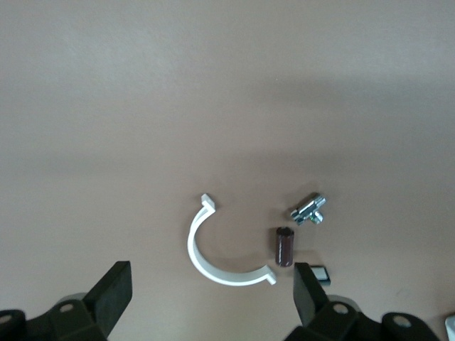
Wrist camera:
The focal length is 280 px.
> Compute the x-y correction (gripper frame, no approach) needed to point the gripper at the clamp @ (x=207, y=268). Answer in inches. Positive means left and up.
[+1.1, -5.0]
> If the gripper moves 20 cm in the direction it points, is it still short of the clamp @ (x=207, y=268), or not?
Yep.
